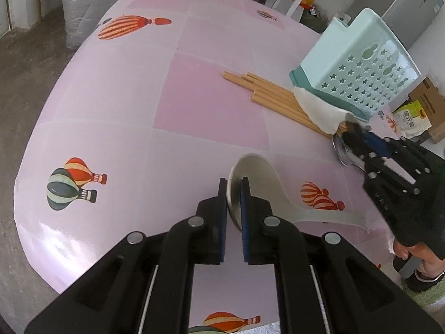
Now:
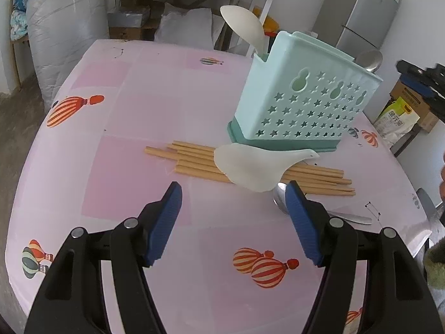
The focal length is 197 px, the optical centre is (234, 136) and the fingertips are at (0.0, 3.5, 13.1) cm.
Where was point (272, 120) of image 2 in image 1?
[337, 76]
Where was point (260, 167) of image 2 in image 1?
[323, 114]
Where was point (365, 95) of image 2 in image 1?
[405, 81]
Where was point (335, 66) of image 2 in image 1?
[394, 48]
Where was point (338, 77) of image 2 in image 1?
[393, 58]
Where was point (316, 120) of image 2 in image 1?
[366, 89]
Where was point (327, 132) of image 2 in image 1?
[369, 103]
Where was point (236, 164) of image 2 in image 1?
[307, 105]
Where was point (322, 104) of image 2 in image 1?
[375, 77]
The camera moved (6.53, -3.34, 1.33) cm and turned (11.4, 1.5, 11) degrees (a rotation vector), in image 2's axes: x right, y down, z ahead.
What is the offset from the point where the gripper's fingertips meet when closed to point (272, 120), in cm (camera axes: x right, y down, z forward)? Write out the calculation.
Match in image 1: (337, 76)
Lens distortion: too large to triangulate
Depth by eye ≈ 20.3 cm
Right of the camera = (x − centre x) × depth ÷ focal length = (272 − 234) × 20.3 ÷ 197 = 3.9 cm
Down from the camera = (y − centre y) × depth ÷ focal length = (120 − 136) × 20.3 ÷ 197 = -1.6 cm
From the fingertips = (right, down, depth) − fingertips = (3.9, -1.6, 20.3) − (0.0, 3.5, 13.1) = (3.9, -5.1, 7.2) cm
If I closed now, would that point be between the fingertips? no
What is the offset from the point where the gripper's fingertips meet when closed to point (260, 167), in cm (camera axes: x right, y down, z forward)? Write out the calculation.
Match in image 1: (323, 114)
Lens distortion: too large to triangulate
Depth by eye ≈ 20.2 cm
Right of the camera = (x − centre x) × depth ÷ focal length = (260 − 234) × 20.2 ÷ 197 = 2.7 cm
Down from the camera = (y − centre y) × depth ÷ focal length = (167 − 136) × 20.2 ÷ 197 = 3.2 cm
From the fingertips = (right, down, depth) − fingertips = (2.7, 3.2, 20.2) − (0.0, 3.5, 13.1) = (2.7, -0.3, 7.1) cm
If I closed now, would that point be between the fingertips? no
